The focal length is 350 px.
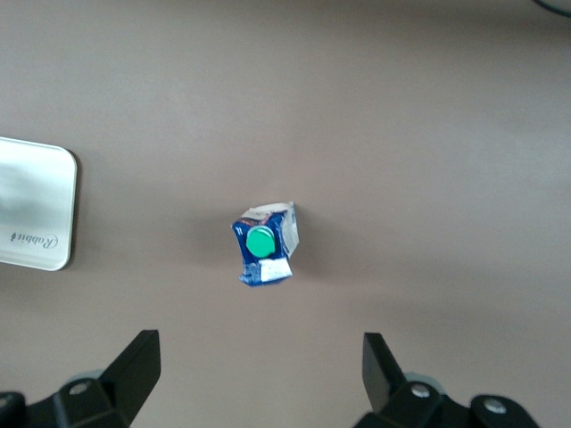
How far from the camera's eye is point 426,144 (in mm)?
545

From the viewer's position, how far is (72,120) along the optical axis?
57.9cm

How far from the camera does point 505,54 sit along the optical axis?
0.520 m

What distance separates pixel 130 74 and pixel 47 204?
269mm

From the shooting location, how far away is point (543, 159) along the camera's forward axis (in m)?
0.536

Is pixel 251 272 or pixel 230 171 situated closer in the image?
pixel 251 272

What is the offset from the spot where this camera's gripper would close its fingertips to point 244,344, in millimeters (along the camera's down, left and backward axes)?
(170, 65, -447)

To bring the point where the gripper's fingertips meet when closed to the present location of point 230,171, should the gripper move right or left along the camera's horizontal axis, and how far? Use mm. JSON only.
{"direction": "left", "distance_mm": 84}

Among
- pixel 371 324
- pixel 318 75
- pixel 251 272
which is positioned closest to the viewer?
pixel 251 272

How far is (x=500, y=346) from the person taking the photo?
0.580 meters

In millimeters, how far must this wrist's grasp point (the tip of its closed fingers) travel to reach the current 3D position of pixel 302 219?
415

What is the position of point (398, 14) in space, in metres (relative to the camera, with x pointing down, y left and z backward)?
(-0.307, -0.169, -0.523)

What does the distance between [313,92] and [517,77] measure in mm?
312

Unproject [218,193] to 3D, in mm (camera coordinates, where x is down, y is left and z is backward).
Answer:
(-37, 117, -579)

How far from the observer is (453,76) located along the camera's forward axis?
52.9 cm

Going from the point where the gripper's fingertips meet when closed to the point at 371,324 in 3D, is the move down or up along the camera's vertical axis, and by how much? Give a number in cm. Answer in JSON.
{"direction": "down", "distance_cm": 12.7}

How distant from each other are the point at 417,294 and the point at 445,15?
1.448 ft

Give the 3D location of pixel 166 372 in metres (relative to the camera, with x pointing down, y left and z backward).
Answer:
(0.288, 0.223, -0.629)

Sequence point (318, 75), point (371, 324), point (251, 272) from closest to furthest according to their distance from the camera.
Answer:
point (251, 272) → point (318, 75) → point (371, 324)

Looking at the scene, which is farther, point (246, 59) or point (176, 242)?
point (176, 242)

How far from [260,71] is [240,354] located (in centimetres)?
48.3

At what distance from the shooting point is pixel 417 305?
58.0cm

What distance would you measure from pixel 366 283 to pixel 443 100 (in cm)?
31.8

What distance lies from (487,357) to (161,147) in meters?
0.657

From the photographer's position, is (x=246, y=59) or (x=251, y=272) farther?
(x=246, y=59)

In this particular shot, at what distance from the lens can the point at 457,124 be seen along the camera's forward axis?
538mm

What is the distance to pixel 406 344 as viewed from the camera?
59.1cm
